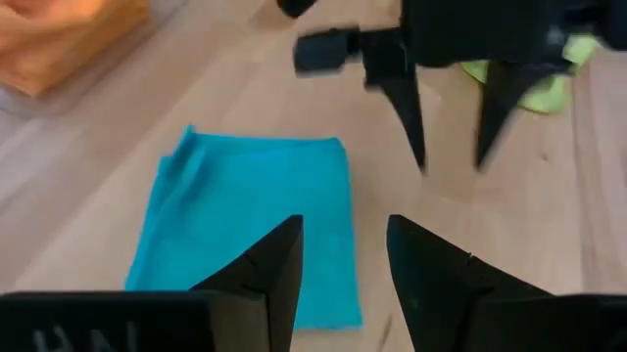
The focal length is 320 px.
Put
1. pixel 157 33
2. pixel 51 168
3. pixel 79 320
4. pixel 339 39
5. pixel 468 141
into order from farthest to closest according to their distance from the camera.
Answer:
pixel 157 33 > pixel 468 141 > pixel 51 168 > pixel 339 39 > pixel 79 320

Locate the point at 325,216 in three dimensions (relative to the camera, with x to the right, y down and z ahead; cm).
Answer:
(0.8, 3.0, 25.2)

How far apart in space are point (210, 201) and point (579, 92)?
0.426 m

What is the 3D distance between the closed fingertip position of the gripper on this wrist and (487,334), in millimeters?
60

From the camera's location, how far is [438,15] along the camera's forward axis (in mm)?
117

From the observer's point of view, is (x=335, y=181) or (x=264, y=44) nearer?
(x=335, y=181)

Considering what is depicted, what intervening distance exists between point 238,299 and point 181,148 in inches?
9.83

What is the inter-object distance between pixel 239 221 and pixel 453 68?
0.966ft

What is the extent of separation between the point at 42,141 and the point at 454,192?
1.157ft

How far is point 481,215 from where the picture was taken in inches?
10.53

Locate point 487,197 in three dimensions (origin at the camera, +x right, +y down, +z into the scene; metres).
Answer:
(0.151, 0.016, 0.278)

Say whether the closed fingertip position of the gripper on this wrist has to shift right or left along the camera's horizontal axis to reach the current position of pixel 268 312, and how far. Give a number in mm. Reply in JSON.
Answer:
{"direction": "left", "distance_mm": 19}

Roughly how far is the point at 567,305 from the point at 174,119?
0.995ft

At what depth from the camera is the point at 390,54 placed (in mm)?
181

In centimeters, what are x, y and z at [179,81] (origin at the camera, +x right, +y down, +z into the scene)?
(-13.5, -9.7, 31.1)

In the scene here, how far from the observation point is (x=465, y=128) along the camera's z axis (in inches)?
12.48

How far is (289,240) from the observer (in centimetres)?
8.5

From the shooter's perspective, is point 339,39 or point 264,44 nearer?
point 339,39

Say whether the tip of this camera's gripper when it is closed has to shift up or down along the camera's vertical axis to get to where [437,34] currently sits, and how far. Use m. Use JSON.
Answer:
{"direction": "up", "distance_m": 0.075}

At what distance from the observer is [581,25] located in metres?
0.146

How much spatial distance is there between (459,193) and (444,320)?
232 millimetres

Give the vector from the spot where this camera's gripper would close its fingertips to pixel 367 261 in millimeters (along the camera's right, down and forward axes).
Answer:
(29, 43, 128)

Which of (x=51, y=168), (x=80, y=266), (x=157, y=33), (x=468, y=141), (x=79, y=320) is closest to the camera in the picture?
(x=79, y=320)

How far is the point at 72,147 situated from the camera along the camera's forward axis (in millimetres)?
263

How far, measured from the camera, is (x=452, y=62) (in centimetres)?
12.7

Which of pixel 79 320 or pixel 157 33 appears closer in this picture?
pixel 79 320

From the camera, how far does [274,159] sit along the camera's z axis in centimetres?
27.5
